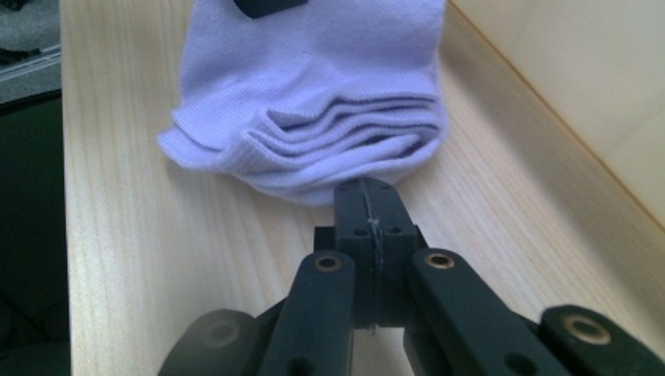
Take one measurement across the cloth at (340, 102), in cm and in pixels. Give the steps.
Actual size ≈ 8.2 cm
Opposite edges: (181, 102), (441, 102)
Size in the image = 441 − 181 = 260 px
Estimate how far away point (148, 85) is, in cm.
16.1
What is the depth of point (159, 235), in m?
0.125
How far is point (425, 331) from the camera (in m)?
0.059
